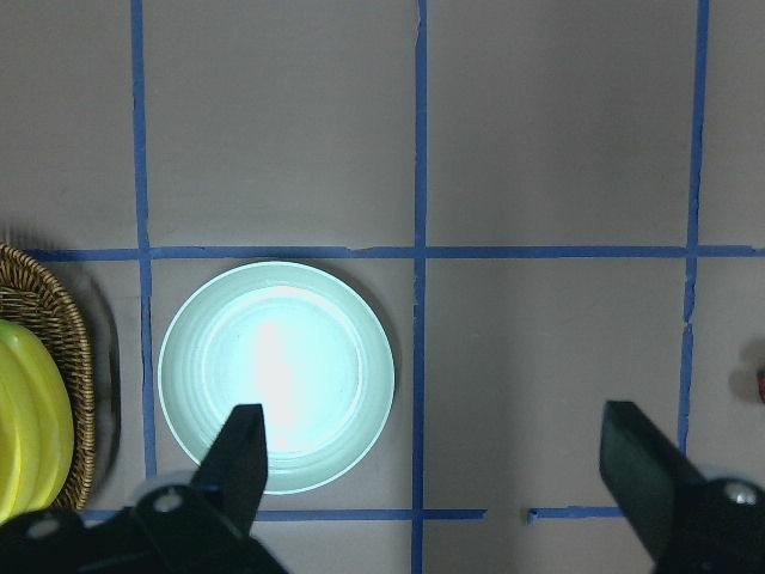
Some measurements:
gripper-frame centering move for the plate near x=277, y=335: 117 millimeters left / 71 millimeters down
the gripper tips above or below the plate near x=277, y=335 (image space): below
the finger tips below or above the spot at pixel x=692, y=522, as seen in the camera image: above
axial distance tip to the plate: 313 millimeters
